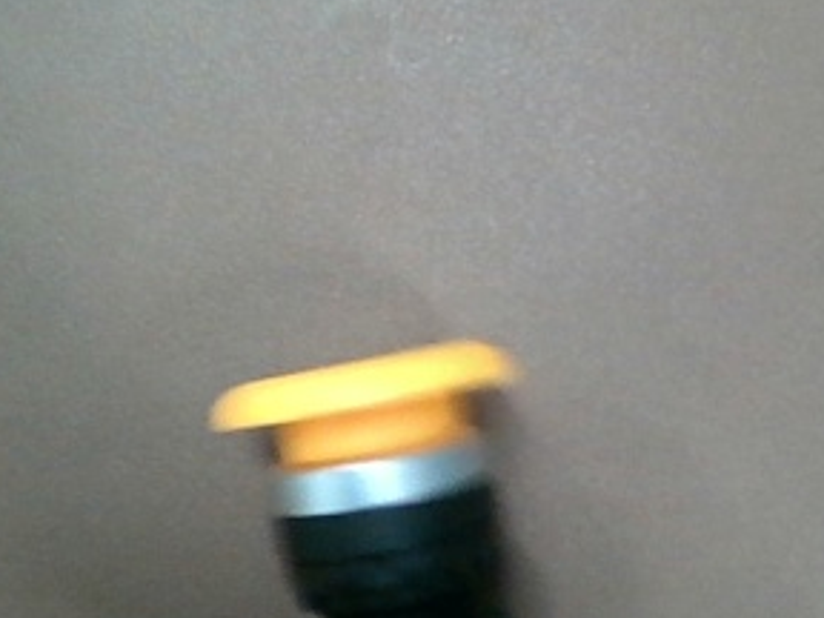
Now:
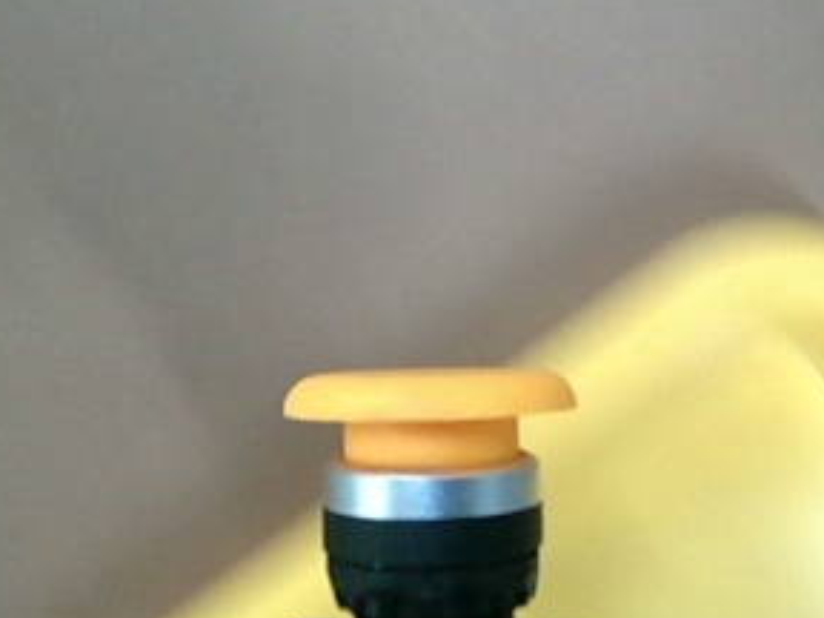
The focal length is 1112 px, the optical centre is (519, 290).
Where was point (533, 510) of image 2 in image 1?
moved
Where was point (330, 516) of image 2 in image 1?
moved
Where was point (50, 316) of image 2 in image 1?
out of view
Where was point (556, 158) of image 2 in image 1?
out of view
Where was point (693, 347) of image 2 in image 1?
out of view
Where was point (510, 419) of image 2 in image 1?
moved
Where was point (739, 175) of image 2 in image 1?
out of view
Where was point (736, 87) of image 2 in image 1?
out of view
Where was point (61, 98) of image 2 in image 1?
out of view
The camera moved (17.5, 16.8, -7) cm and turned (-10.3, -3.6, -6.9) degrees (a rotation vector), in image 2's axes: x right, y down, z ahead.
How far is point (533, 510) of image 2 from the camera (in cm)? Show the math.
Match in image 1: it moved, so can't triangulate
Estimated depth ≈ 14.3 cm
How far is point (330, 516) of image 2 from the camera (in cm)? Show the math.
Match in image 1: it moved, so can't triangulate
Estimated depth ≈ 14.2 cm
